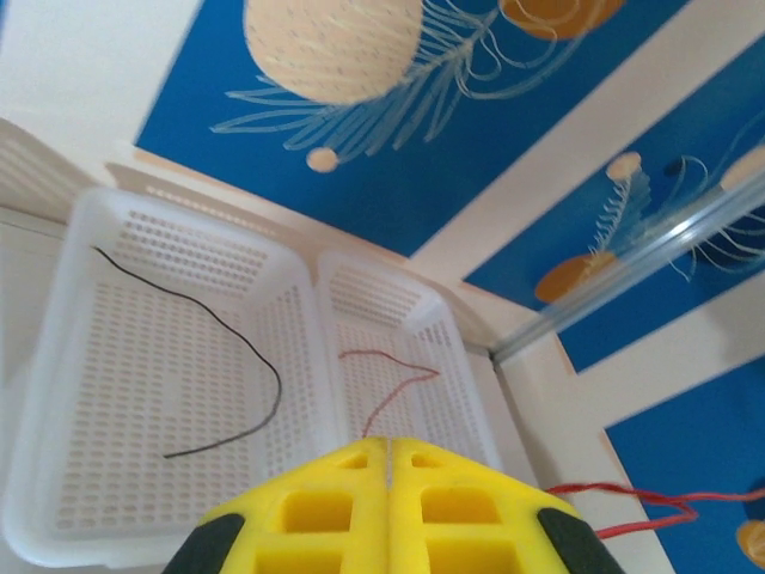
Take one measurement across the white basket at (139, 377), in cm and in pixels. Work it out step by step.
Physical size ≈ 26.6 cm
Edges: (33, 368), (335, 430)
Size in the image = sqrt((335 - 33)^2 + (430 - 368)^2) = 308 px
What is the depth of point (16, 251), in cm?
49.2
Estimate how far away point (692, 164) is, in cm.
71.4
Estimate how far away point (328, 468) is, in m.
0.078
